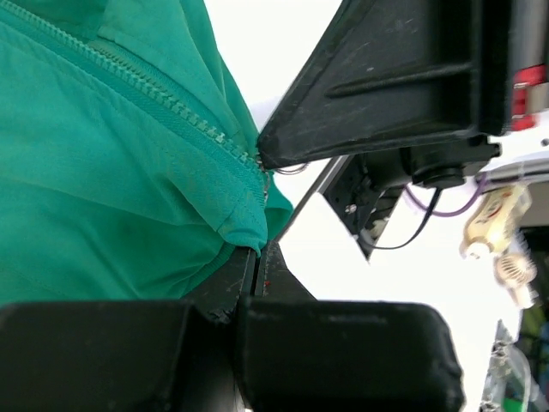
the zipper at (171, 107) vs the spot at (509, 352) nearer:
The zipper at (171, 107).
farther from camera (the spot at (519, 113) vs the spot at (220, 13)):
The spot at (220, 13).
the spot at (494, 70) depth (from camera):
108 millimetres.
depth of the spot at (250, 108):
349 millimetres.
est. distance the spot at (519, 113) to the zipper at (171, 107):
119 millimetres.
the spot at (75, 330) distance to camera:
32 millimetres.
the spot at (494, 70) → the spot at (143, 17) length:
147 millimetres.
